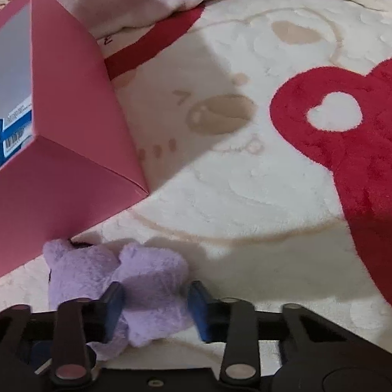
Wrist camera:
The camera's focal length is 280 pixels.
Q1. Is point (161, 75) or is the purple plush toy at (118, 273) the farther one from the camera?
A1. point (161, 75)

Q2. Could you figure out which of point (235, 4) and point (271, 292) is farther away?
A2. point (235, 4)

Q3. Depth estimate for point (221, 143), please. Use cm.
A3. 19.0 centimeters

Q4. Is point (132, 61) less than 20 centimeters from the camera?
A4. no

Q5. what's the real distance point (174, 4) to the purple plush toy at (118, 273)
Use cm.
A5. 24.3 centimeters

